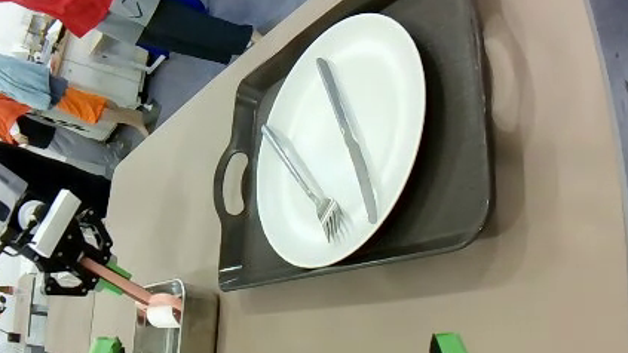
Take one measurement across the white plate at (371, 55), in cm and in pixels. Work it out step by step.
Real span ≈ 25.6 cm
Opposite edges: (299, 266), (382, 15)
Span in pixels = √((382 − 299)² + (266 − 15)²) = 264 px
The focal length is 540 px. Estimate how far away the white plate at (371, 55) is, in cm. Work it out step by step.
Distance from the camera = focal length × real span / span in pixels = 540 × 25.6 / 264 = 52.4 cm
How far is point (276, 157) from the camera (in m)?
0.601
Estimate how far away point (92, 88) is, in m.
4.472
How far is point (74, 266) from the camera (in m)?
0.640
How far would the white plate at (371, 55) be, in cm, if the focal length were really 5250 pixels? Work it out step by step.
Distance from the camera = focal length × real span / span in pixels = 5250 × 25.6 / 264 = 509.1 cm
